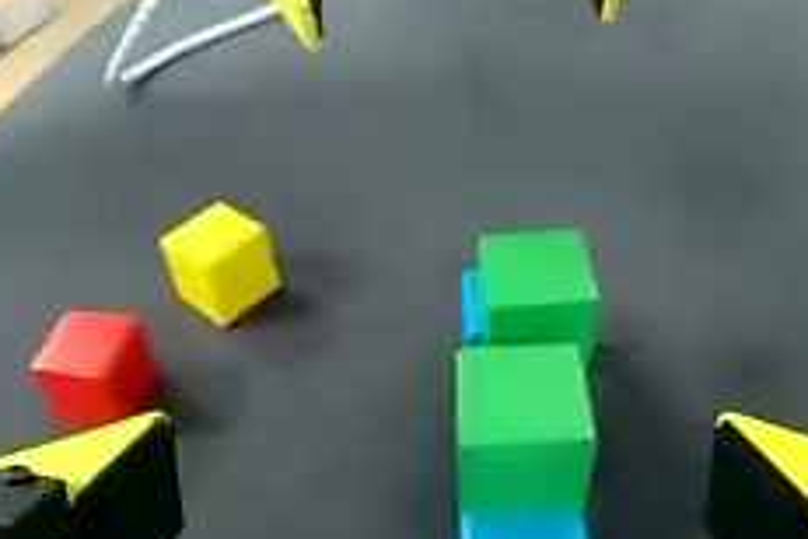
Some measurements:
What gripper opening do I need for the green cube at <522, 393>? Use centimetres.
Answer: 2.9 cm
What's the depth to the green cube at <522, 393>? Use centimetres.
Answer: 16.0 cm
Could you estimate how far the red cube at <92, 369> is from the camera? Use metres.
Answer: 0.204 m
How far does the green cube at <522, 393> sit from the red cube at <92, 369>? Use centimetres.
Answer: 13.7 cm
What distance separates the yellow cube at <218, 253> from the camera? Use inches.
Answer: 10.0 in
